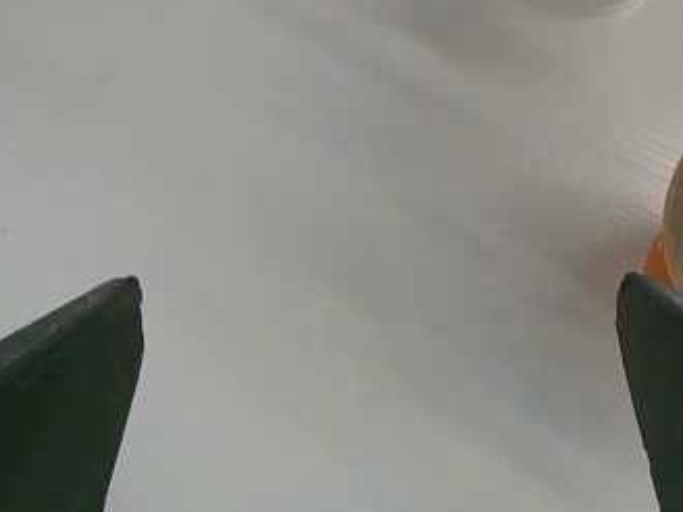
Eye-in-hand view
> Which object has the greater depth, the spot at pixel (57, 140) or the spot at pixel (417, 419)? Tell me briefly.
I'd go with the spot at pixel (57, 140).
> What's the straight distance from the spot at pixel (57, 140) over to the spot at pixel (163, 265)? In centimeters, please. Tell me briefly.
Best guess: 10.6 cm.
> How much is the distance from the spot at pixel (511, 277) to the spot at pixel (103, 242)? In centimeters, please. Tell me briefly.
Just about 23.4 cm.
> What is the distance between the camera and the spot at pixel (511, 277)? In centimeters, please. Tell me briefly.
I'd estimate 43.6 cm.
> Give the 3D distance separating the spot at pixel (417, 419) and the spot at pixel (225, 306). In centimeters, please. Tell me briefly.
My estimate is 12.2 cm.
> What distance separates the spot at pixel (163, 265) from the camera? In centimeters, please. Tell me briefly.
It's 47.1 cm away.
